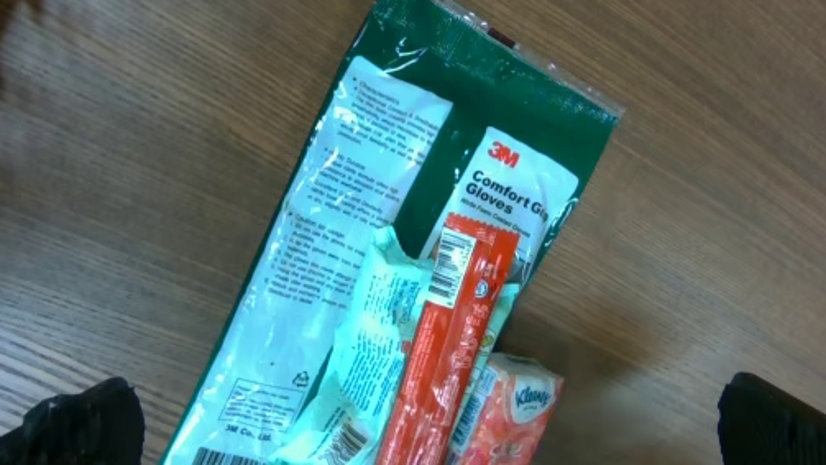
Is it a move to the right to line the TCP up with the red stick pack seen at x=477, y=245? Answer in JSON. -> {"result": true}
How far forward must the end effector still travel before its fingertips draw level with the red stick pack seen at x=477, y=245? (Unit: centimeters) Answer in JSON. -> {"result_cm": 13.1}
